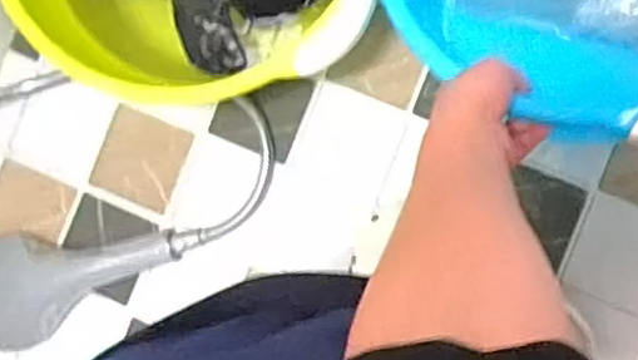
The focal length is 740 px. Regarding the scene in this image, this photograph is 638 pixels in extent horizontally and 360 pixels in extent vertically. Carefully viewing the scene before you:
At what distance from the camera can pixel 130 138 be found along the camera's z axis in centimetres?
85.0

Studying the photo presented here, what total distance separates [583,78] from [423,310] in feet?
1.47

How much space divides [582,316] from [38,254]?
577 mm

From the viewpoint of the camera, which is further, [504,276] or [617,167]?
[617,167]

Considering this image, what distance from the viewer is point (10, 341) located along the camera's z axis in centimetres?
89.4

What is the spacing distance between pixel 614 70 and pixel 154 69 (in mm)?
431

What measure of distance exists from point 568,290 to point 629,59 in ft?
0.73

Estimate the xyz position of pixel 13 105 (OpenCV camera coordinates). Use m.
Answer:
(-0.306, -0.079, 0.876)

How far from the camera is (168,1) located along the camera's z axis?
74.2 cm

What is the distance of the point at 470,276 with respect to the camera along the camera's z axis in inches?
11.23

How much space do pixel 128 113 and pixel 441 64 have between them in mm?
430

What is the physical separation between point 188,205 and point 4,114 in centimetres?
22.4

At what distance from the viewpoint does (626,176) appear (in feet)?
2.20

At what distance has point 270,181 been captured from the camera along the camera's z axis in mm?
805

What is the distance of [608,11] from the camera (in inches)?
24.04

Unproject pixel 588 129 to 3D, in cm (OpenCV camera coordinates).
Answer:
(25.2, -4.7, 66.3)

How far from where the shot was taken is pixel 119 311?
85.7 centimetres

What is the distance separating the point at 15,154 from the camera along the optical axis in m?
0.89

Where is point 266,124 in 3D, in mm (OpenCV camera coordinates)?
(-49, -58, 804)
